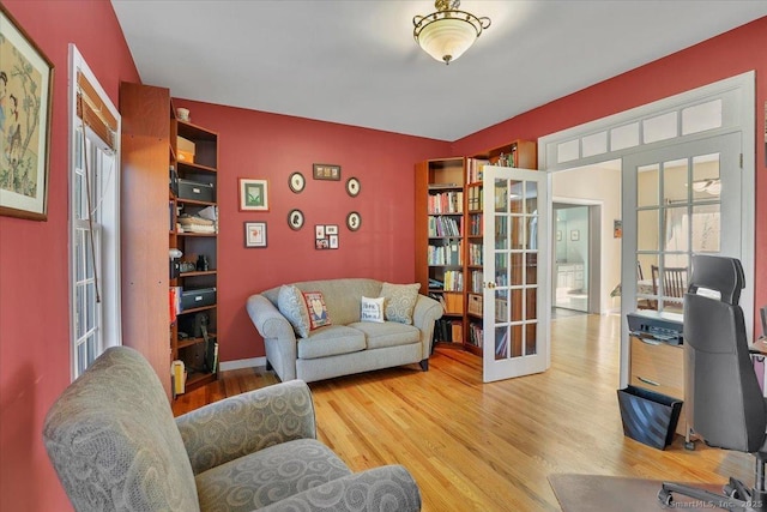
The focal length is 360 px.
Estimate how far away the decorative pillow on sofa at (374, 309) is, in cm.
382.2
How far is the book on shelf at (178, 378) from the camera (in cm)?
290.4
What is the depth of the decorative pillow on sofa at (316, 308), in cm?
349.8
